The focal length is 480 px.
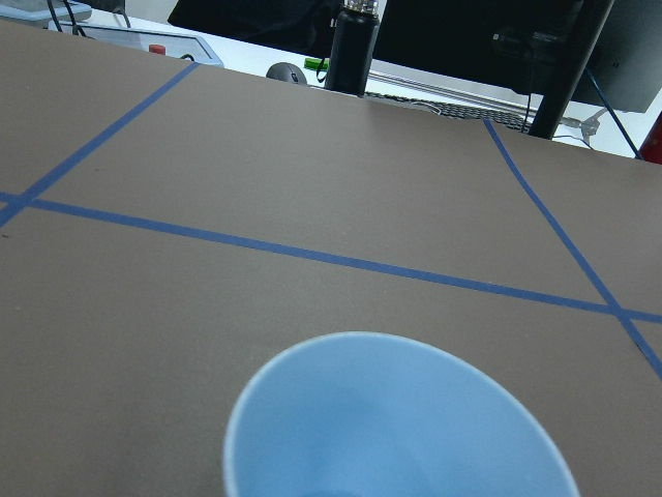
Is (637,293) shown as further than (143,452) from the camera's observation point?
Yes

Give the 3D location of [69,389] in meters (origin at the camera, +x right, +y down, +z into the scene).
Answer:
(-0.109, 0.060, 0.198)

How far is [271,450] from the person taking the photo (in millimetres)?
159

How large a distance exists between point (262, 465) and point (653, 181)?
635mm

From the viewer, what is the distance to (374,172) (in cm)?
44.4

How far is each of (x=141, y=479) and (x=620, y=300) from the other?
0.33 metres

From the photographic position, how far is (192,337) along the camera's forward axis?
23.5cm

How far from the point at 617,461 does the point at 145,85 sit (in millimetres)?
520

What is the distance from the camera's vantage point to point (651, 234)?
45.8 centimetres

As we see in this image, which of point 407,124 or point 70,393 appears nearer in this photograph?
point 70,393

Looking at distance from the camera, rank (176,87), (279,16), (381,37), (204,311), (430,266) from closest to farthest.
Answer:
1. (204,311)
2. (430,266)
3. (176,87)
4. (381,37)
5. (279,16)

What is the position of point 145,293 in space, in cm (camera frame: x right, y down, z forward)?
(-9.9, 2.5, 25.3)

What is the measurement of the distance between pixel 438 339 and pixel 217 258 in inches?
5.47

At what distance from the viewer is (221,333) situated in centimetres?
24.1

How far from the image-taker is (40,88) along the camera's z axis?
448mm

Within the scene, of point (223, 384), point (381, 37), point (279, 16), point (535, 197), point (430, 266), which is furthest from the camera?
point (279, 16)

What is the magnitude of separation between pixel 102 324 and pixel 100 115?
0.875ft

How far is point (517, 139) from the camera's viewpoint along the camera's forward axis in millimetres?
625

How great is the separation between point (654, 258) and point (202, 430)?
0.41 m

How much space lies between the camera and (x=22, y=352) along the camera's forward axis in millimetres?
208

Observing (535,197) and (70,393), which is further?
(535,197)

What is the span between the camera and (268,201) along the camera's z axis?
36.1 centimetres

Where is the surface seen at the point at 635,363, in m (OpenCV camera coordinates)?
(0.185, 0.071, 0.288)
